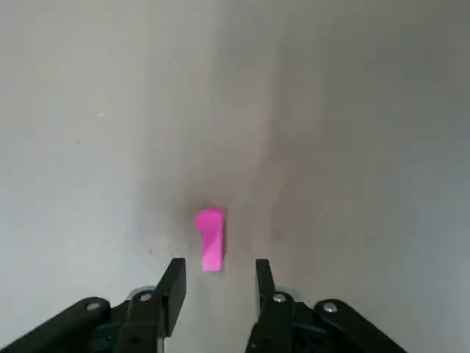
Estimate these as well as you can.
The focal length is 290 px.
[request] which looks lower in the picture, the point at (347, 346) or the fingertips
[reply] In the picture, the point at (347, 346) appears lower than the fingertips.
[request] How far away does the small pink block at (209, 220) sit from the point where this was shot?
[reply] It's about 17.5 cm away.
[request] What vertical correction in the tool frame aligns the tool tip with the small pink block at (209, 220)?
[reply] Jog 2.4 cm up.
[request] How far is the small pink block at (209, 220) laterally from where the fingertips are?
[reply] That's 0.8 cm to the left.
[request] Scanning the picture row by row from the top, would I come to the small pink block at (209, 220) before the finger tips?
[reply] Yes.
